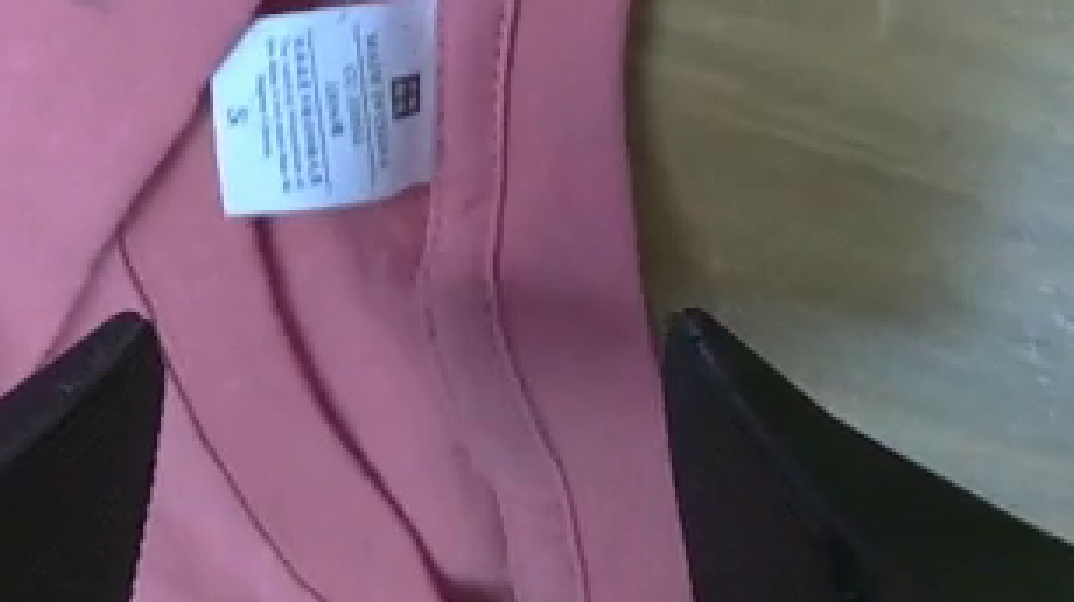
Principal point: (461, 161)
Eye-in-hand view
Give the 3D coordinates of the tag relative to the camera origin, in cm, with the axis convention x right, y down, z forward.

(-1.8, -0.8, 17.6)

